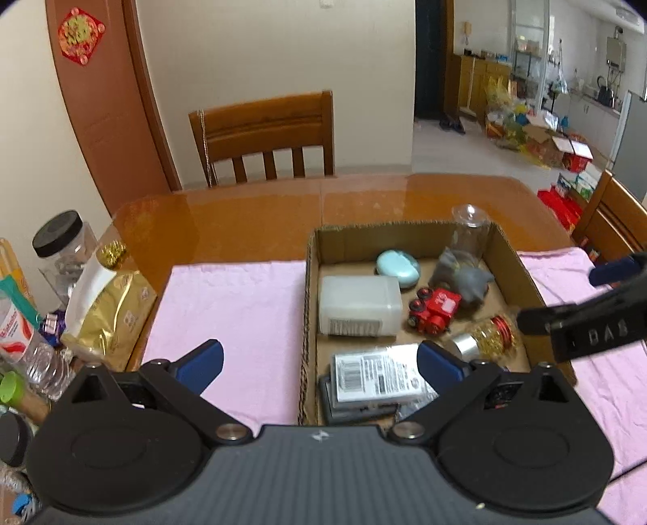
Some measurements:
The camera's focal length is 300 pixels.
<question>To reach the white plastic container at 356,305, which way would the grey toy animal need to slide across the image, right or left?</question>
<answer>Left</answer>
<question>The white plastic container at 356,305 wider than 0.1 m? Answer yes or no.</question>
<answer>No</answer>
